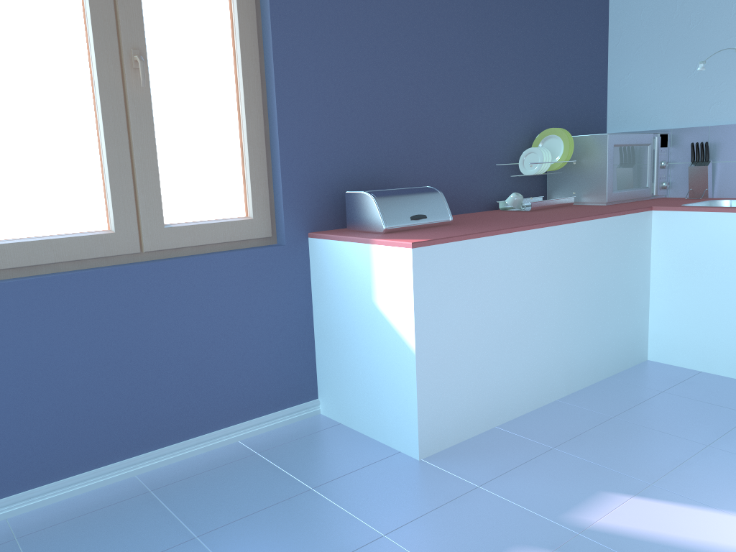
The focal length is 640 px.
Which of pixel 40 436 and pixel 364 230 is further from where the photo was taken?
pixel 364 230

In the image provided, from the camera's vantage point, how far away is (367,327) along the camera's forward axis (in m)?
2.30

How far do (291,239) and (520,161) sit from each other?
1327 mm

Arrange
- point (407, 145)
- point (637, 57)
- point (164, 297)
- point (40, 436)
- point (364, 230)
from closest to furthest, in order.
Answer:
point (40, 436) < point (164, 297) < point (364, 230) < point (407, 145) < point (637, 57)

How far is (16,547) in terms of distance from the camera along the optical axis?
1774 mm

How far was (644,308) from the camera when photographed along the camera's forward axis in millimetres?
3048

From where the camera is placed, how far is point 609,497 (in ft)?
6.21

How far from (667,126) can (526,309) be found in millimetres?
1721

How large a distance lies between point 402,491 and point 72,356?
112 cm

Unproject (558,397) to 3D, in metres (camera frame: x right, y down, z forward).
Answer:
(0.80, 0.51, 2.67)

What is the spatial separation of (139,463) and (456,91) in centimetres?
206

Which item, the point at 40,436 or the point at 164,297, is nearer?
the point at 40,436

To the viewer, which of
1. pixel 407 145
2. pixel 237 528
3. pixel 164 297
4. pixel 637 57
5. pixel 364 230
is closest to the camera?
pixel 237 528

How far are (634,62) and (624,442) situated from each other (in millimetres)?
2302

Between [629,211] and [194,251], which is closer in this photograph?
[194,251]

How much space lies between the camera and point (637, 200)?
3.35 meters

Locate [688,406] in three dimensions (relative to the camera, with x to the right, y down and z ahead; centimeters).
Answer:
(128, 52, 253)

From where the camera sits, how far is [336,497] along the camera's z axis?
1960mm

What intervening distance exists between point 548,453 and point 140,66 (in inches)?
73.3

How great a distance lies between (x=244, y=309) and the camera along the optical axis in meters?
2.37

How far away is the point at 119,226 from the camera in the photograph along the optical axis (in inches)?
82.5

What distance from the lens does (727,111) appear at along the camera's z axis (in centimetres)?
324

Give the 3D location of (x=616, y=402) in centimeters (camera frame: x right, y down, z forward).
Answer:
(101, 52, 260)
